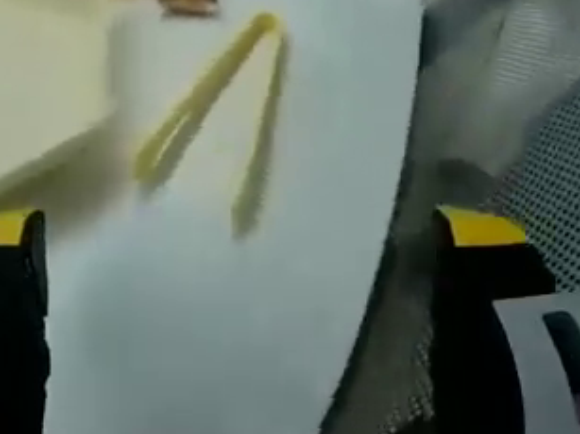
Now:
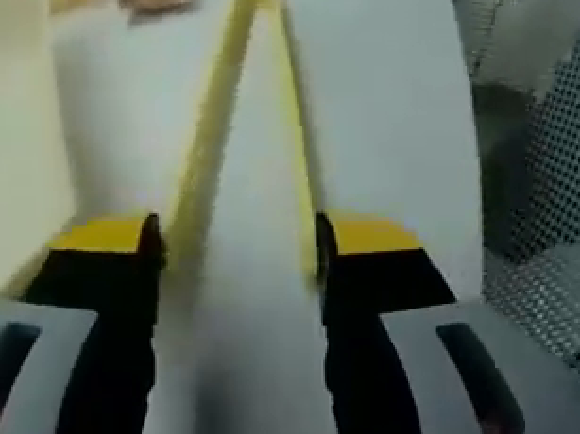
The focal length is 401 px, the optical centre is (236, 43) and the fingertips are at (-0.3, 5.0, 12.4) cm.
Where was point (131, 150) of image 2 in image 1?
[141, 109]
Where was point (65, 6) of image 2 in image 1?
out of view
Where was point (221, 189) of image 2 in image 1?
[185, 155]
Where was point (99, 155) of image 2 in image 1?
[119, 108]
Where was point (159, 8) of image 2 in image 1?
[188, 11]
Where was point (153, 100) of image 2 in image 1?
[168, 76]
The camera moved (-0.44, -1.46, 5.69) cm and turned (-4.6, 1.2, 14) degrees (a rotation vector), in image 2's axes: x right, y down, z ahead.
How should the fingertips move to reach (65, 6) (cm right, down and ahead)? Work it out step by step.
In image 1: out of view, so can't triangulate
Depth by eye ≈ 21.9 cm
Right of the camera ≈ -10.1 cm
Down from the camera ≈ -2.2 cm
From the fingertips = (right, down, depth) - fingertips = (-10.1, -2.2, 21.9) - (-0.3, 5.0, 12.4) = (-9.8, -7.2, 9.5) cm
Would the fingertips close on that exact spot? no
